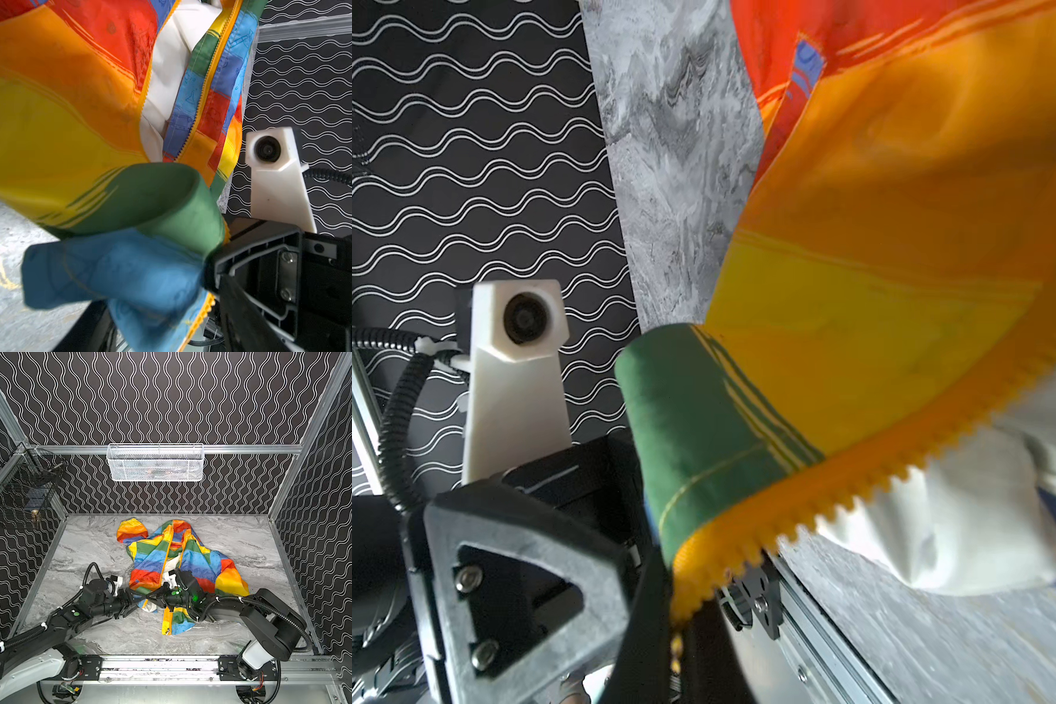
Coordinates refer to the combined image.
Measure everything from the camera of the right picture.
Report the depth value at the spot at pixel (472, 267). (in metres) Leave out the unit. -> 0.530
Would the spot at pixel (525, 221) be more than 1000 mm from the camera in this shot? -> no
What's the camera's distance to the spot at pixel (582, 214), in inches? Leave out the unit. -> 22.7
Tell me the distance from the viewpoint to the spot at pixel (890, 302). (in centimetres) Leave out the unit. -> 9.9
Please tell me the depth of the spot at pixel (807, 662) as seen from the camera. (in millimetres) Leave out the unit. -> 304
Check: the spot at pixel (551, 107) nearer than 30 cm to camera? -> no
